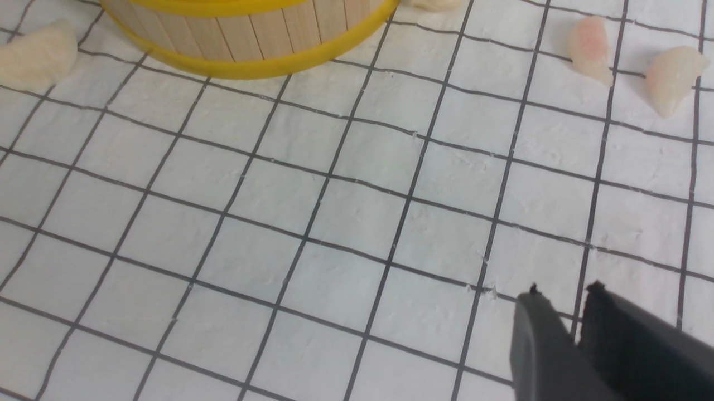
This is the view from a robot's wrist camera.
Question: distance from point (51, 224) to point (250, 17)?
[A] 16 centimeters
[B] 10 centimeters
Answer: A

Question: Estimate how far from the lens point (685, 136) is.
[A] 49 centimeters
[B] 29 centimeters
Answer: B

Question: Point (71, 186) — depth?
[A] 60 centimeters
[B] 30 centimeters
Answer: B

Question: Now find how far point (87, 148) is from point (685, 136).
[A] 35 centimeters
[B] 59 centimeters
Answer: A

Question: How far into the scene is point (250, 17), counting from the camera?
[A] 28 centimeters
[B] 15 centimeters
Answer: A

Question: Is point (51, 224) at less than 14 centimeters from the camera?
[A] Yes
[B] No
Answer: B

